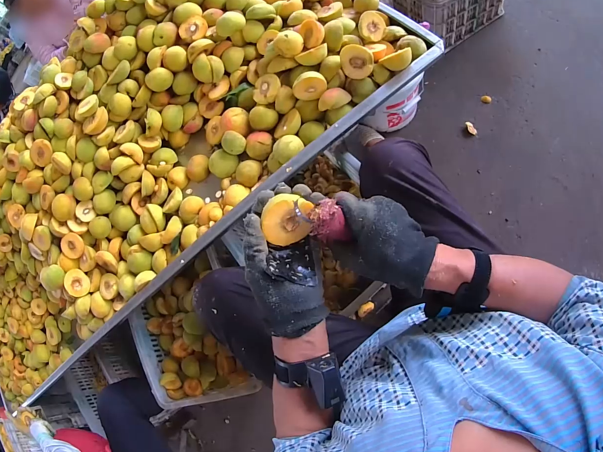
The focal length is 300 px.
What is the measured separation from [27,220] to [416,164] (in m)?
0.840

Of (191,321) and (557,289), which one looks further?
(191,321)

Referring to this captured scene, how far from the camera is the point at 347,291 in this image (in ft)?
2.376

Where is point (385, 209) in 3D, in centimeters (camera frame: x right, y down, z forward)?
(8.5, -1.6, 29.9)

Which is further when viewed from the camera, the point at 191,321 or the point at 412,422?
the point at 191,321

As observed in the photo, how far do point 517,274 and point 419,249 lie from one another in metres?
0.118

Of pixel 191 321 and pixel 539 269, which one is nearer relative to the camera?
pixel 539 269

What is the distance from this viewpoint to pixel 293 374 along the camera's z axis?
316mm

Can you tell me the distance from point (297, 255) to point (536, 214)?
0.807 meters

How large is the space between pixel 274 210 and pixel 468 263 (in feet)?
0.704

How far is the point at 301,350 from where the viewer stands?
0.324m

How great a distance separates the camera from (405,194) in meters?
0.439

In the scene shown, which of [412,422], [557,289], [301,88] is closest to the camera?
[412,422]

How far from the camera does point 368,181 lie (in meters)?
0.476

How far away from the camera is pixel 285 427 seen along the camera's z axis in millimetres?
333

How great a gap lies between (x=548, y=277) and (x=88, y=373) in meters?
1.501

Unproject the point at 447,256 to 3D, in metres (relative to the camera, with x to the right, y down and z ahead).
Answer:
(0.152, 0.034, 0.288)

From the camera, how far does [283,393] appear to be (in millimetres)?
331

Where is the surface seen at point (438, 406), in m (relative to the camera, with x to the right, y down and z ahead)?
(0.112, 0.151, 0.198)

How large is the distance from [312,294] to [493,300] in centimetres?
19.8

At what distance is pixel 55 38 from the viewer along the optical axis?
0.778 m

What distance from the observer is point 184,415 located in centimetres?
86.6

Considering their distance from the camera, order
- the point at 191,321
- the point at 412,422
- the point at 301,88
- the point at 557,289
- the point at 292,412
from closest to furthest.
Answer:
the point at 412,422, the point at 557,289, the point at 292,412, the point at 301,88, the point at 191,321
